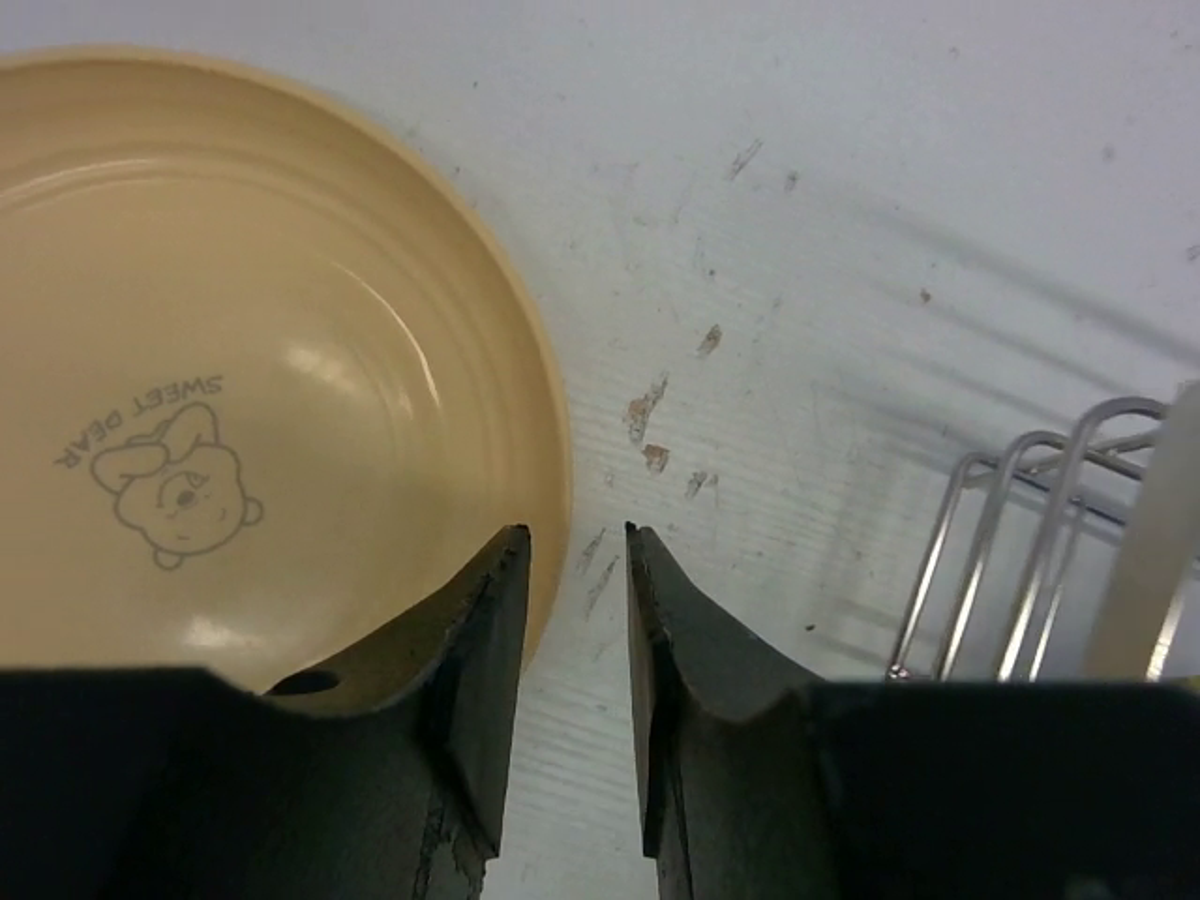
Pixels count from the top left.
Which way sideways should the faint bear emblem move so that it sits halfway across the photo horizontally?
right
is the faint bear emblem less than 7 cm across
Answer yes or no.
Yes
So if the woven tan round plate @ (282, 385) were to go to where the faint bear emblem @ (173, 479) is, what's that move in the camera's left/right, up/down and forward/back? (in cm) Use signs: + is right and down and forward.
-2.6, +2.5, -0.5
